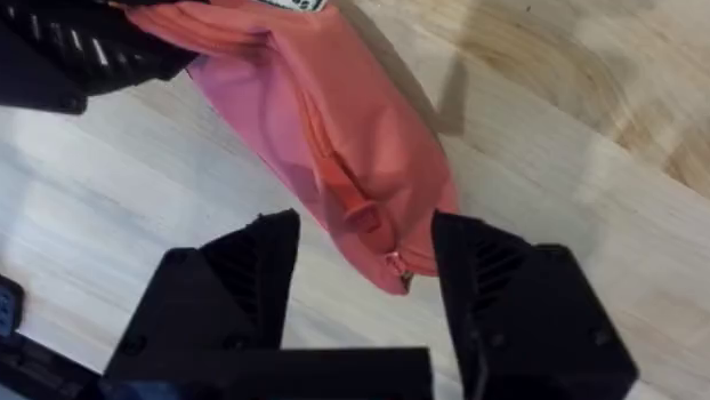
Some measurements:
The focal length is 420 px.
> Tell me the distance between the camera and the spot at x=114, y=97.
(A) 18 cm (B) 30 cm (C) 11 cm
(B)
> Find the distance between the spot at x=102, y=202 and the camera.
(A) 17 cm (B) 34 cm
(B)
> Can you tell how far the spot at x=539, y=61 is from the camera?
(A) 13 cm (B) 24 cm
(B)
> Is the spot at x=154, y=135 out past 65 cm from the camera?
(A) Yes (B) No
(B)
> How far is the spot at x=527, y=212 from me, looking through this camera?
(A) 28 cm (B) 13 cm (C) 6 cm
(A)
